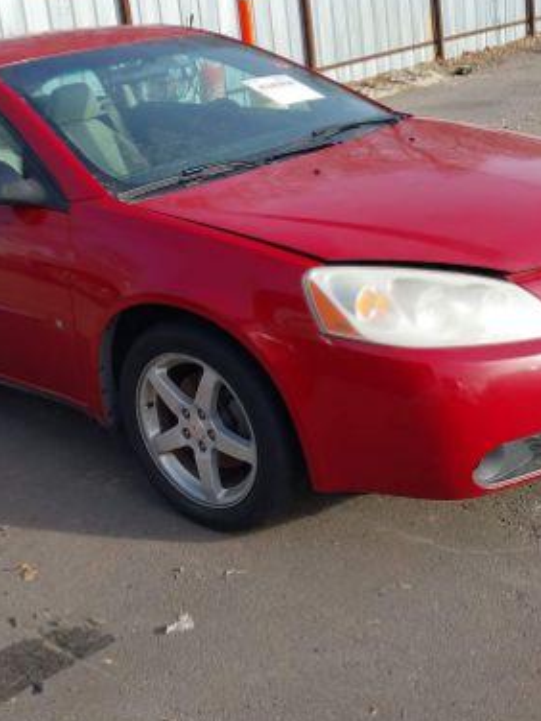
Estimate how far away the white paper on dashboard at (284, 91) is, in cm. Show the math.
Endpoints: (251, 92), (321, 93)
Real size ≈ 29.0 cm
Apparent size = √((321 − 251)² + (93 − 92)²) = 70 px
Focal length ≈ 1040 px
Depth = focal length × real size ÷ apparent size = 1040 × 29.0 ÷ 70 = 430.9 cm
